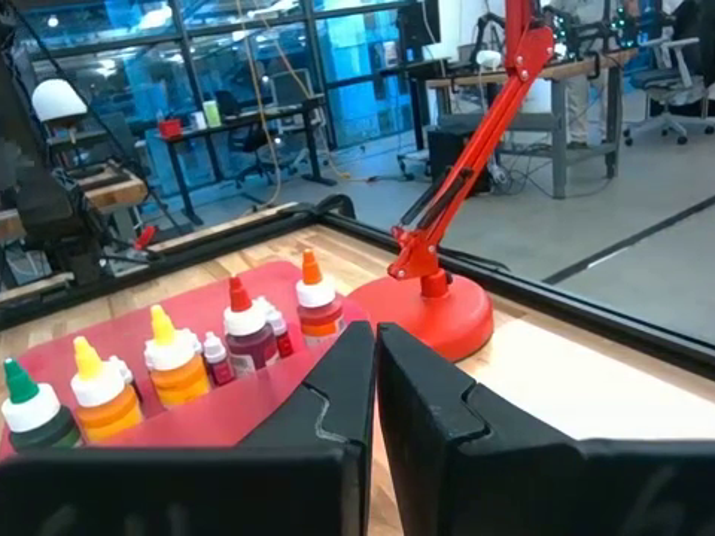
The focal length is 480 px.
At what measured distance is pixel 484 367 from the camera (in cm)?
40.2

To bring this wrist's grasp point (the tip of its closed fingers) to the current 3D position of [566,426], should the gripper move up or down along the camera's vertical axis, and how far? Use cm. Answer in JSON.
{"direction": "down", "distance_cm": 8.6}

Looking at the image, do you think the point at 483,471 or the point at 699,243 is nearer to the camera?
the point at 483,471

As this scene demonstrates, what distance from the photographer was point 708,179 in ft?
9.96

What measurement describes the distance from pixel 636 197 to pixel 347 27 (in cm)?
277.7

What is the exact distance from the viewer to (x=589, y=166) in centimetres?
363.0

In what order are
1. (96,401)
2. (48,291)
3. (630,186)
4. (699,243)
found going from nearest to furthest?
(96,401) → (48,291) → (699,243) → (630,186)

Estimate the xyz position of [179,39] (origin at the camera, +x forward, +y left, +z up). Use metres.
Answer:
(3.780, 1.419, 1.819)

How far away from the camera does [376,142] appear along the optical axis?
477.5 centimetres

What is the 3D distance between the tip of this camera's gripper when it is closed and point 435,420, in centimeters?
4.4

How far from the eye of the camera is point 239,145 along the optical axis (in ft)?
13.48

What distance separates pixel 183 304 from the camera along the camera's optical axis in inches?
21.12

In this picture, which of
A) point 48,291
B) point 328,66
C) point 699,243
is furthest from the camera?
point 328,66

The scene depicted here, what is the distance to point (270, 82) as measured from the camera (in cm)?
404.7

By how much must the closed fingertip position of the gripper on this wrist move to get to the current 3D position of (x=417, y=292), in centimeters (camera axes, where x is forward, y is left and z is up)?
(36.6, -5.2, -0.6)

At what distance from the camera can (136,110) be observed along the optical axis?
3.79 m

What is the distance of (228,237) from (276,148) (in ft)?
11.89

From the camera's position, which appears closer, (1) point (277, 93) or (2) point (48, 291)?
(2) point (48, 291)

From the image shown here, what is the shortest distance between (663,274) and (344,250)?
188.1 cm

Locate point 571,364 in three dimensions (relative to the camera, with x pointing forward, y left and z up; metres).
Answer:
(0.387, -0.167, -0.075)

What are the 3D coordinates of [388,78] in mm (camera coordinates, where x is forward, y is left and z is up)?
(4581, -282, 1790)

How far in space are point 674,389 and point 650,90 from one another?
4.48 meters

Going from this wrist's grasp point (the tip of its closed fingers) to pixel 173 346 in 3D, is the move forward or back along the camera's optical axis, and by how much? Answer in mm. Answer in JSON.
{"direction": "forward", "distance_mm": 241}

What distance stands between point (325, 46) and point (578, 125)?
2.22 meters

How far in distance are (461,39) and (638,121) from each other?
1.82 m

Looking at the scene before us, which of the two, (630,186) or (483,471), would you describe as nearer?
(483,471)

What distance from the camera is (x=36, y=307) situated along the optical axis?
2.154 ft
